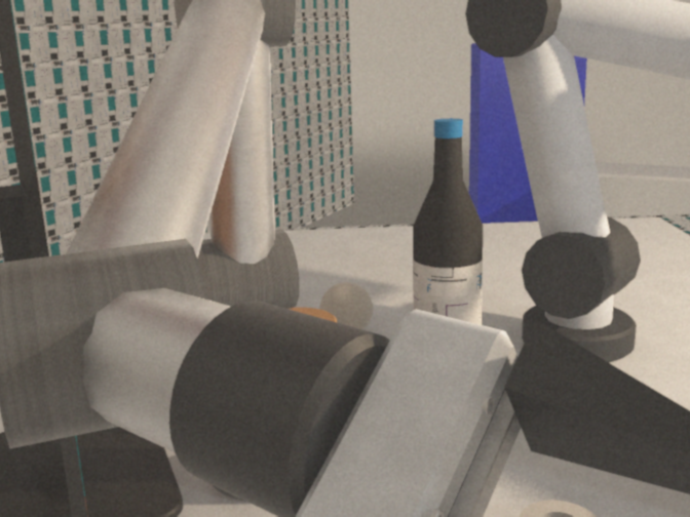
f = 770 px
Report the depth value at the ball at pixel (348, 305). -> Approximately 100.4 cm.
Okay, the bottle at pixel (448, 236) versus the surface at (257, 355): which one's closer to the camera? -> Looks like the surface at (257, 355).
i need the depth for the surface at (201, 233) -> Approximately 36.0 cm.
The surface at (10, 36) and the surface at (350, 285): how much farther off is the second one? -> Approximately 67.2 cm.
